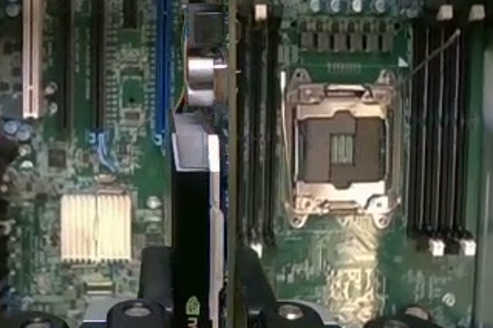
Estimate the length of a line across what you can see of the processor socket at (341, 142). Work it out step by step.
Actual span ≈ 8.1 cm
Endpoints: (341, 85), (341, 212)
Span in pixels = 212 − 85 = 127 px
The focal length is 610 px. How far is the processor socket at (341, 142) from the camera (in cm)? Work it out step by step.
Distance from the camera = focal length × actual span ÷ span in pixels = 610 × 8.1 ÷ 127 = 38.9 cm
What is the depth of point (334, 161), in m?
0.390
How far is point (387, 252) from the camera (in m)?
0.394
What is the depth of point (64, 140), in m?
0.388
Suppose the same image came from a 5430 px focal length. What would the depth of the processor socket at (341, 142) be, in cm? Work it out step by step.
Distance from the camera = focal length × actual span ÷ span in pixels = 5430 × 8.1 ÷ 127 = 346.3 cm
